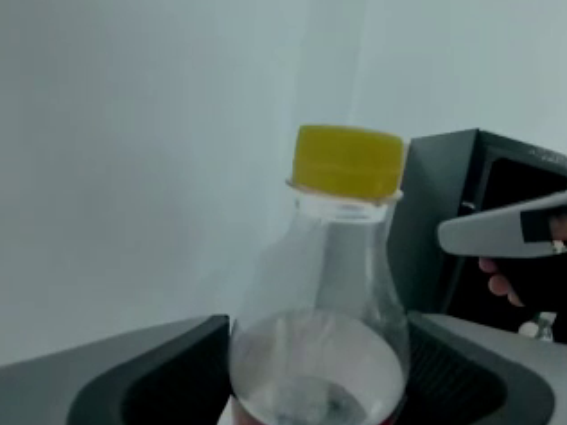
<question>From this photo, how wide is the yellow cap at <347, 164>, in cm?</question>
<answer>1.6 cm</answer>
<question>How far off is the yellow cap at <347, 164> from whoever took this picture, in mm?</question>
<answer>61 mm</answer>
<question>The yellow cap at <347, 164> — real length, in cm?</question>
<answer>2.7 cm</answer>
